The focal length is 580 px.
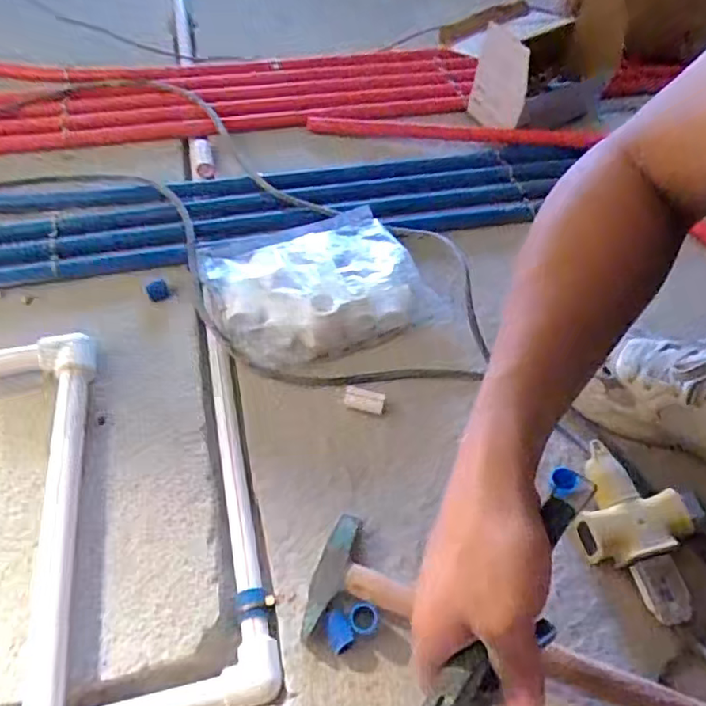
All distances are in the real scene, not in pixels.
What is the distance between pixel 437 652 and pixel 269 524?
0.23m

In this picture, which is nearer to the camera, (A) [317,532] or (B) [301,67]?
(A) [317,532]

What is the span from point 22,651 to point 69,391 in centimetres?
22.1

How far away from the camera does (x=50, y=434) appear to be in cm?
53.4

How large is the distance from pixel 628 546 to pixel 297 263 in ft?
1.33

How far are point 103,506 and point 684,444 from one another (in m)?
0.53

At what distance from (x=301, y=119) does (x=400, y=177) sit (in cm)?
19.0

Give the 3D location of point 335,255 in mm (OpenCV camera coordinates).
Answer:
(-18, -106, 628)

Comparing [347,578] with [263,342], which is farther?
[263,342]

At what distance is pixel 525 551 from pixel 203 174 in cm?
64.9

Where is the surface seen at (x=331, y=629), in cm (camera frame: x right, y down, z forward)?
(-1.6, 20.8, 43.7)

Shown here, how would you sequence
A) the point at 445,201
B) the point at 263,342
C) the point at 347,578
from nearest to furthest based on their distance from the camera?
the point at 347,578 < the point at 263,342 < the point at 445,201

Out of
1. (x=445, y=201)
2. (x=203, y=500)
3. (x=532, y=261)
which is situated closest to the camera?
(x=532, y=261)

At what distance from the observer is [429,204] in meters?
0.75

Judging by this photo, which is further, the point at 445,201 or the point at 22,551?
the point at 445,201

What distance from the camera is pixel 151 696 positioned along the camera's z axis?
42.3 cm

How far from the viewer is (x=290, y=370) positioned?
23.20 inches

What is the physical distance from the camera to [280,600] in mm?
464

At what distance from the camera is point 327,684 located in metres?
0.43

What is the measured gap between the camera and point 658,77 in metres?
0.92

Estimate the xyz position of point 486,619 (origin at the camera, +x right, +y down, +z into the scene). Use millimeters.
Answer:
(63, 127, 276)

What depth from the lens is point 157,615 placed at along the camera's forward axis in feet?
1.49

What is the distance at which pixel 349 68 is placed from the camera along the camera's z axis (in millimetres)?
908
